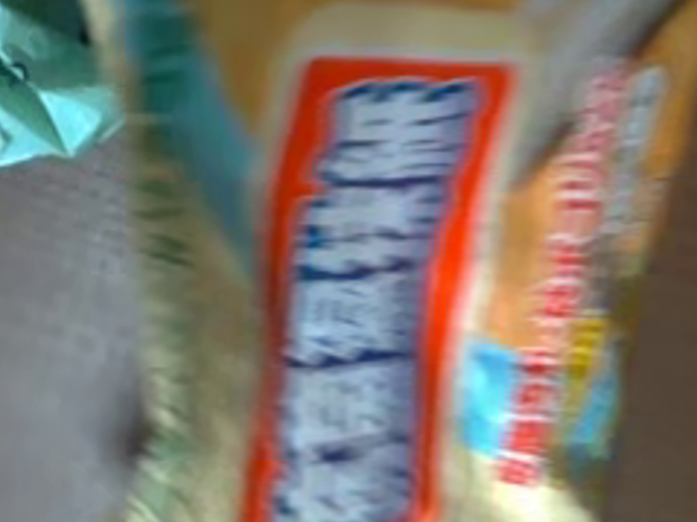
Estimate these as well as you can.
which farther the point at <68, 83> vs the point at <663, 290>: the point at <663, 290>
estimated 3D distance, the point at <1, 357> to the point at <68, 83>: 80 mm
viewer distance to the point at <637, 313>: 199 mm
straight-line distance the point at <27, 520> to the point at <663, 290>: 157 mm
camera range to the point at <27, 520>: 229 mm
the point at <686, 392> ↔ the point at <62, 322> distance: 137 mm
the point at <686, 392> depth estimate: 206 mm
